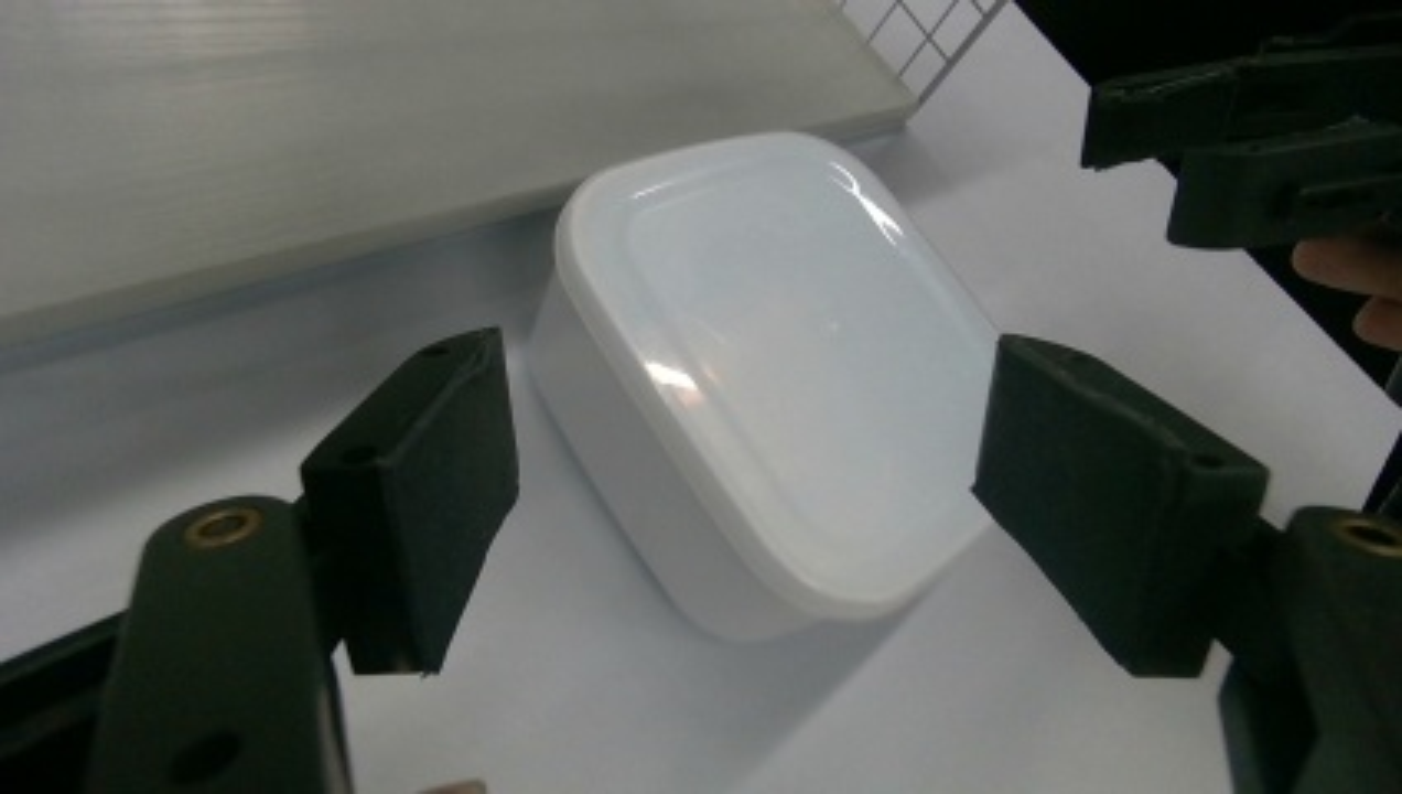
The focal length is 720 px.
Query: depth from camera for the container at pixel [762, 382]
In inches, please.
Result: The range from the camera to the container at pixel [762, 382] is 6.7 in.
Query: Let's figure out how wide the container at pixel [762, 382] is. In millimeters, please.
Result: The container at pixel [762, 382] measures 123 mm across.
